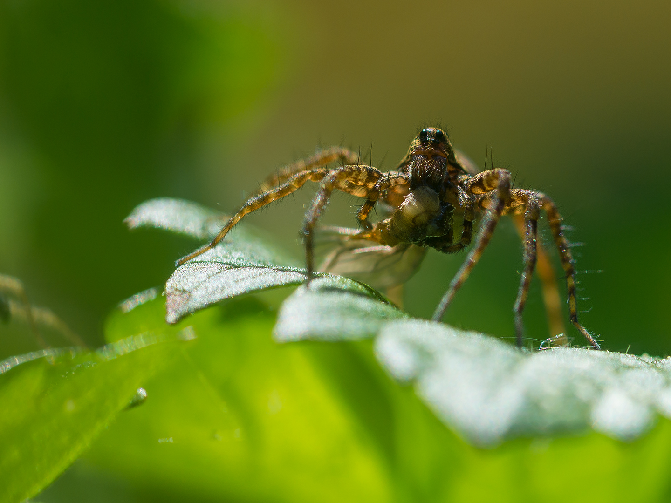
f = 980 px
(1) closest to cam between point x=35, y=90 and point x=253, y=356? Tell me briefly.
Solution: Pretty sure it's point x=253, y=356.
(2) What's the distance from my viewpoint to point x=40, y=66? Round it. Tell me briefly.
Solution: Its depth is about 2 inches.
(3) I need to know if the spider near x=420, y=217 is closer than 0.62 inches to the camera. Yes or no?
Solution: No
